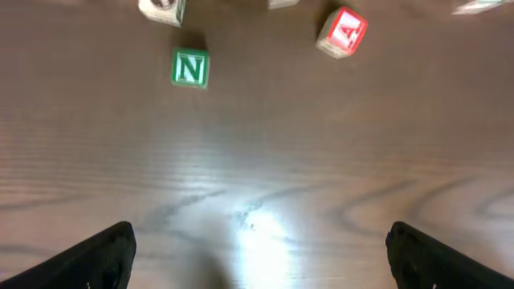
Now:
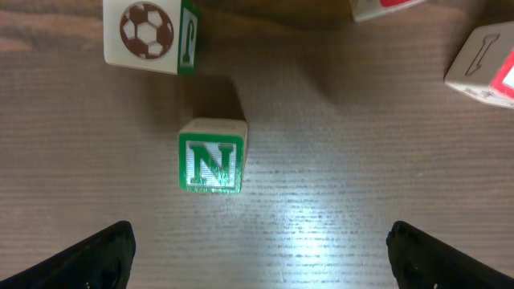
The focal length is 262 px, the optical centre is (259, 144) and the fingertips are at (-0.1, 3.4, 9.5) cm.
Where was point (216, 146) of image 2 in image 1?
[193, 57]
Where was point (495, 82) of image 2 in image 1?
[329, 35]
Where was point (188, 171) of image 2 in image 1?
[177, 71]
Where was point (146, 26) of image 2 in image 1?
out of view
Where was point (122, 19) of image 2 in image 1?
out of view
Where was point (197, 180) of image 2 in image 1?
[182, 77]
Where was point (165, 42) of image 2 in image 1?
out of view
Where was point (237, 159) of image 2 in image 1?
[204, 67]
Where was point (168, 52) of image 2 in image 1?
[172, 4]
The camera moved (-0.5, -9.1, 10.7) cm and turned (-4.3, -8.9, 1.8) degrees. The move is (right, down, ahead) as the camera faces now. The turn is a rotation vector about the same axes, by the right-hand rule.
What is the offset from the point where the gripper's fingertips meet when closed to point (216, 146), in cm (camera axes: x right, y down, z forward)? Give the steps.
In image 1: (193, 57)
Lens distortion: small
Without the rotation = (193, 57) rotated by (4.3, 8.9, -1.8) degrees = (231, 39)
Shift in y = 39 - 146 = -107 px
Pixels from centre = 39 - 144 = -105 px
Depth = (focal length × move down - pixels from centre × move ahead) / shift = (262 × (-9.1) - (-105) × 10.7) / (-107) = (-2384.2 - (-1123.5)) / (-107) = -1260.7 / (-107) = 11.8 cm
Right of the camera = (x - centre x) × depth / focal length = (216 - 259) × 11.8 / 262 = -1.9 cm
Down from the camera = (y - centre y) × depth / focal length = (146 - 144) × 11.8 / 262 = 0.1 cm
From the fingertips = (right, down, depth) - fingertips = (-1.9, 0.1, 11.8) - (-0.1, 3.4, 9.5) = (-1.8, -3.3, 2.3) cm
Between the fingers? no
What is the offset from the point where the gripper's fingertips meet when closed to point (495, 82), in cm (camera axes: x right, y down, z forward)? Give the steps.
In image 1: (329, 35)
Lens distortion: small
Without the rotation = (329, 35) rotated by (4.3, 8.9, -1.8) degrees = (374, 1)
Shift in x = 374 - 495 = -121 px
Pixels from centre = 374 - 259 = 115 px
Depth = (focal length × move right - pixels from centre × move ahead) / shift = (262 × (-0.5) - 115 × 10.7) / (-121) = (-131 - 1230.5) / (-121) = -1361.5 / (-121) = 11.3 cm
Right of the camera ≈ 10.4 cm
Down from the camera ≈ -2.7 cm
From the fingertips = (right, down, depth) - fingertips = (10.4, -2.7, 11.3) - (-0.1, 3.4, 9.5) = (10.5, -6.1, 1.8) cm
Between the fingers? no
